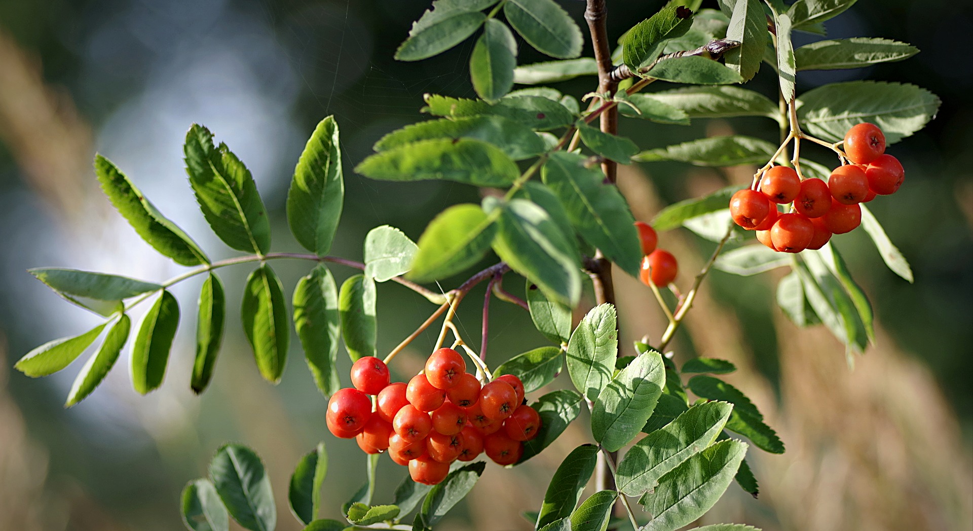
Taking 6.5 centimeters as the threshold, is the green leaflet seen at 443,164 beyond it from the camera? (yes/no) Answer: Yes.
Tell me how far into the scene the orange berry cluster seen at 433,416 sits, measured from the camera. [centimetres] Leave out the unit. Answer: 20.7
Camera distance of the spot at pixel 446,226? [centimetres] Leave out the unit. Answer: 13.1
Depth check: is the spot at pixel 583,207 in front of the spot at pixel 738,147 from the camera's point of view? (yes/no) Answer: Yes.
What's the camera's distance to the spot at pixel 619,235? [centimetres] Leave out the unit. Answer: 14.6
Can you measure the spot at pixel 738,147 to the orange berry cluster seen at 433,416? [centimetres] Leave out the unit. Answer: 17.8
